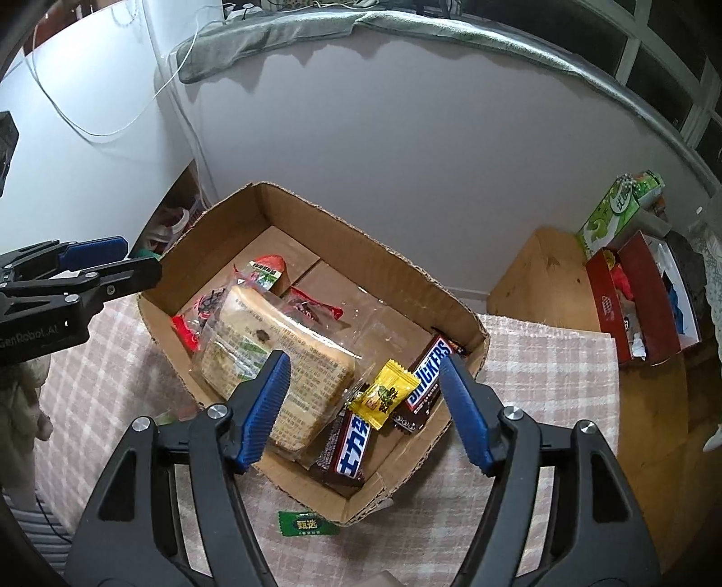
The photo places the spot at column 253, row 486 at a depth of 17.1 cm.
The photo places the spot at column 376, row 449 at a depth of 18.7 cm.
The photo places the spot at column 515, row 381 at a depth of 21.6 cm.
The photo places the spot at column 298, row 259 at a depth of 27.1 cm.
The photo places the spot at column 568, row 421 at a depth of 19.1 cm.
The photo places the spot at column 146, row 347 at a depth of 22.5 cm.
